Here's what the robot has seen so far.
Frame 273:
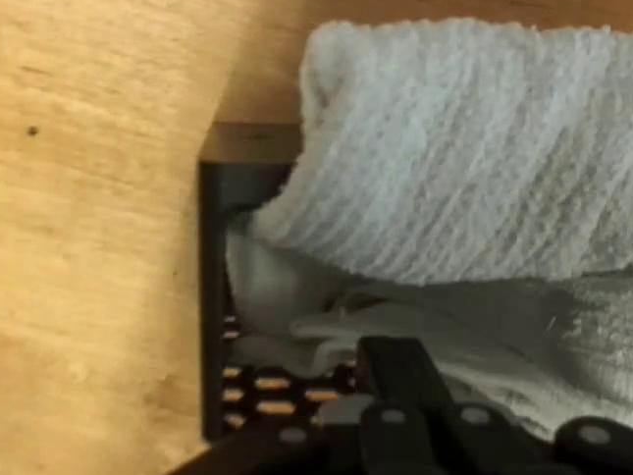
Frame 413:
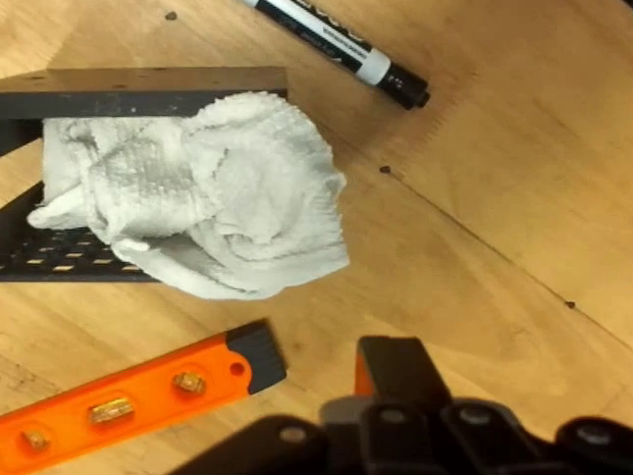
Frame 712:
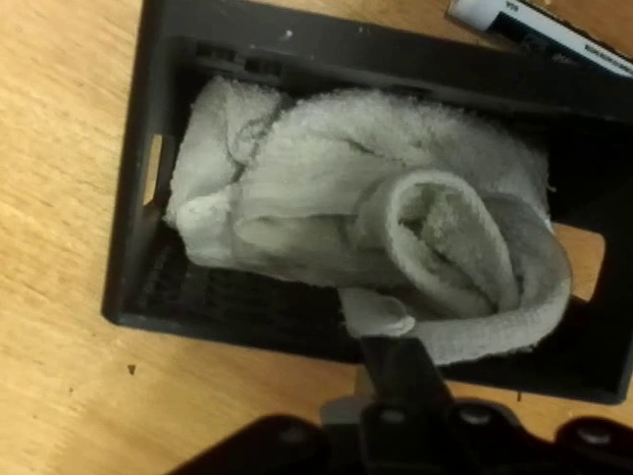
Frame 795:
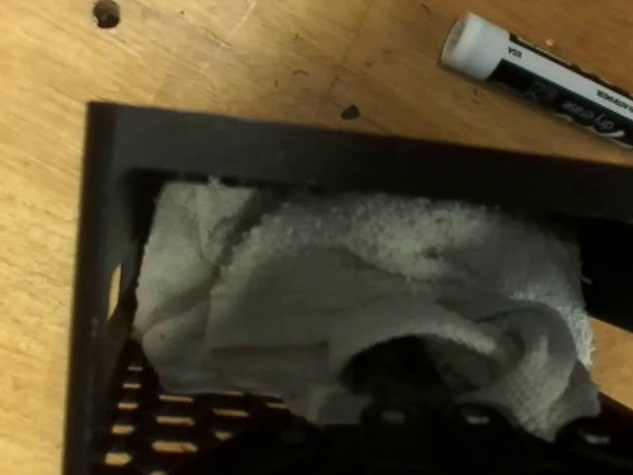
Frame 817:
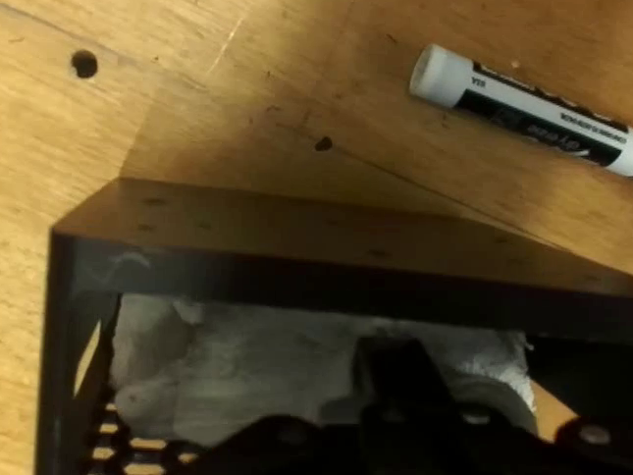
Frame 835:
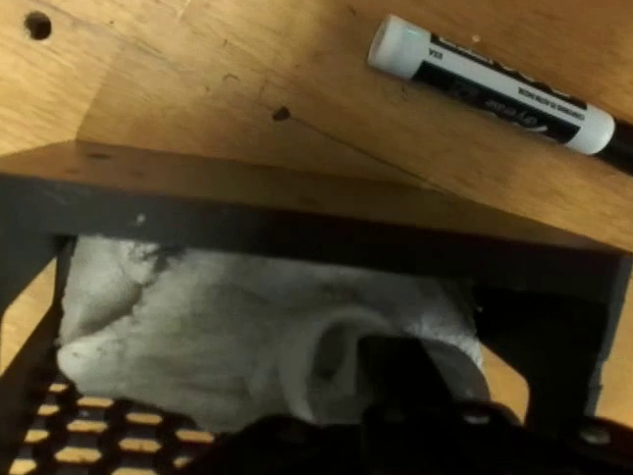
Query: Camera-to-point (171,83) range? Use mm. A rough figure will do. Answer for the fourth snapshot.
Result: 250 mm
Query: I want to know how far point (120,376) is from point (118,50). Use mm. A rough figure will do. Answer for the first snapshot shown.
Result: 142 mm
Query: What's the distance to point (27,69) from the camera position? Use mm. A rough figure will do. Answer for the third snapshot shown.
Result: 283 mm
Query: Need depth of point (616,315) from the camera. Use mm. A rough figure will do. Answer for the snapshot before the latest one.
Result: 151 mm
